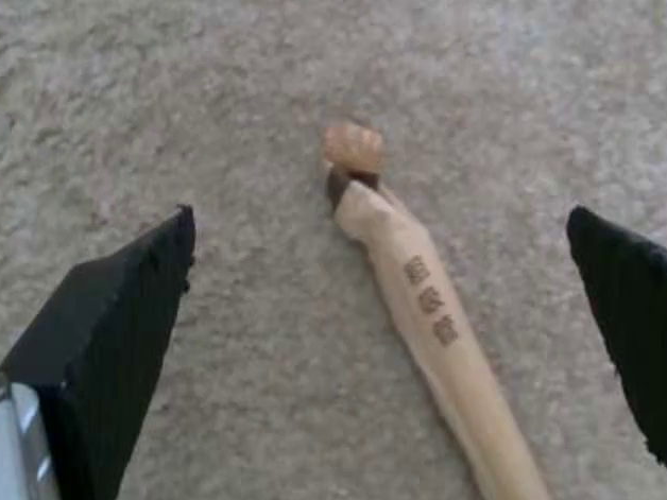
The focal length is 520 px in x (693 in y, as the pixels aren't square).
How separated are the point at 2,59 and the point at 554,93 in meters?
0.184

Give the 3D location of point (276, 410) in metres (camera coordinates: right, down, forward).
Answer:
(-0.016, 0.033, 0.144)

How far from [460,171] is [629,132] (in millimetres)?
71

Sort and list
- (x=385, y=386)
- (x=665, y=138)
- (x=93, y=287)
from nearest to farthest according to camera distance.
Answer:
(x=93, y=287), (x=385, y=386), (x=665, y=138)

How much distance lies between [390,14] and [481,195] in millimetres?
59

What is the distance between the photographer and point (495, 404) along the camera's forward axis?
14.1 cm

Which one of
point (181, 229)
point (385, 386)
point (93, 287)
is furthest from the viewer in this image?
point (385, 386)

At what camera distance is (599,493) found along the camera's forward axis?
0.152 metres

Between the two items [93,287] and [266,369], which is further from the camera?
[266,369]

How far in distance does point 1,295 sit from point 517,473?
14.4cm

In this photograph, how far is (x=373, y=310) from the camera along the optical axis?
6.09 inches

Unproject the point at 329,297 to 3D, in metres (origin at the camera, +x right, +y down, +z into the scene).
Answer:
(-0.001, 0.010, 0.153)

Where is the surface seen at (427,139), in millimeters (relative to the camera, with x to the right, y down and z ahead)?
(32, -28, 172)

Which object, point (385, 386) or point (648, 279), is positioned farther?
point (385, 386)

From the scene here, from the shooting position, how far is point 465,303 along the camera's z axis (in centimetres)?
16.0

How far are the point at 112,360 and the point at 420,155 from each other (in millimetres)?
111

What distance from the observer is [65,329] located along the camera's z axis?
3.39 inches

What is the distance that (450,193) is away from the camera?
0.552 ft

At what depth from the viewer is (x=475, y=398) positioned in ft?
0.460

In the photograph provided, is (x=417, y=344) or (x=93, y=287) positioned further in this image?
(x=417, y=344)

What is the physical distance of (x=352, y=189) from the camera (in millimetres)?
153

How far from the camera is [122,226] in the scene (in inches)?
5.83

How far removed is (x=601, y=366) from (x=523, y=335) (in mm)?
27
